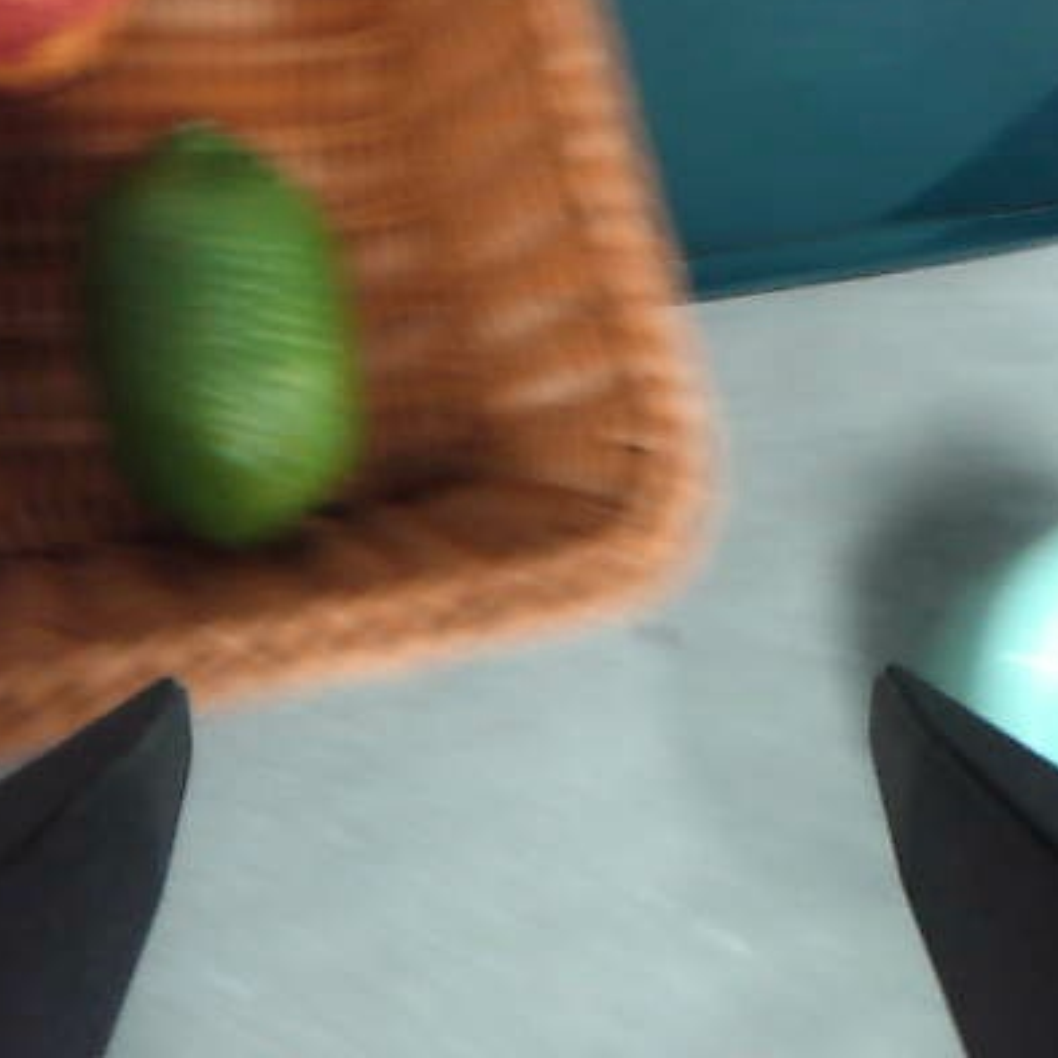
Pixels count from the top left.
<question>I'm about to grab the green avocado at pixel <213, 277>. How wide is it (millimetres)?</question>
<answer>That'd be about 51 millimetres.</answer>
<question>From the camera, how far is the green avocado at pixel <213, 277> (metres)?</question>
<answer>Roughly 0.239 metres from the viewpoint.</answer>
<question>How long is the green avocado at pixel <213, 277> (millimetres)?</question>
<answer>Probably 86 millimetres.</answer>
